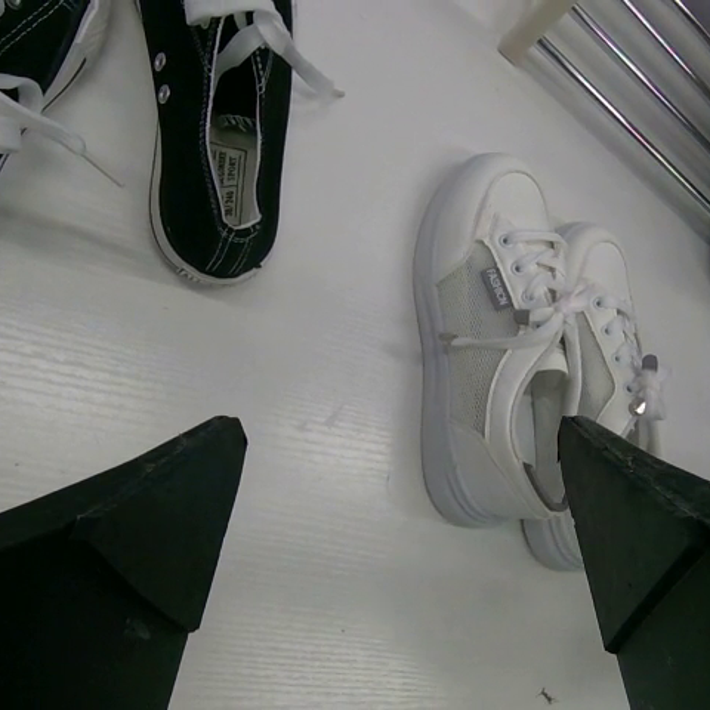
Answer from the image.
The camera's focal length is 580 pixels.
Prompt: Tell me the distance from the viewpoint to the black sneaker @ (222, 67).
Response: 273 mm.

Prompt: In gripper-forward terms, how far away is the white sneaker @ (614, 383) from the tips?
Response: 128 mm.

Prompt: The white sneaker @ (614, 383), relative to the gripper: left side or right side?
Response: Right.

Prompt: What's the left-right separation from the fingertips to the black sneaker @ (222, 67)?
Response: Left by 89 mm.

